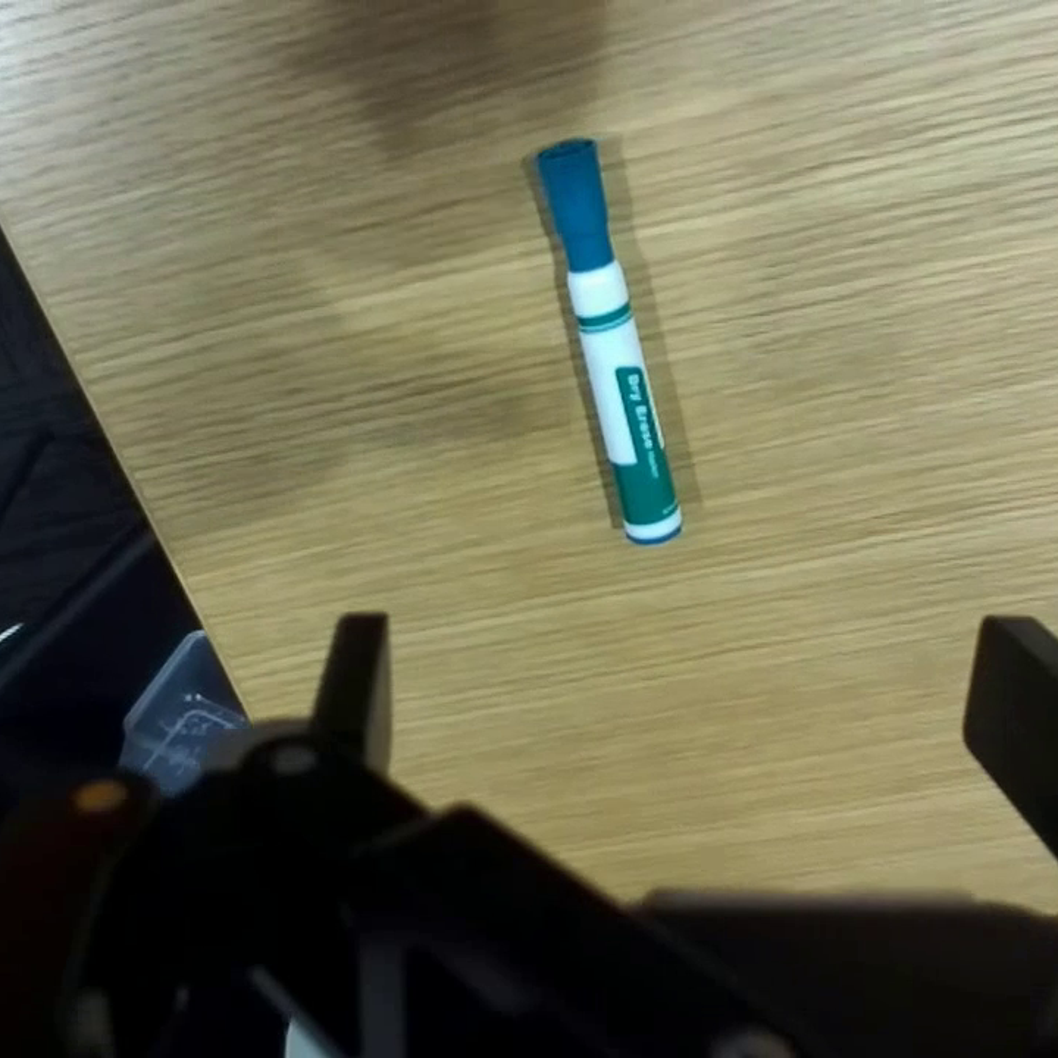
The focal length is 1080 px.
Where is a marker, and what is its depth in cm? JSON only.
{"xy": [566, 163], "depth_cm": 30.7}
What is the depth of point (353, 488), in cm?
38.4
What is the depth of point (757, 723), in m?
0.44
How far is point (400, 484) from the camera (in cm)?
38.3
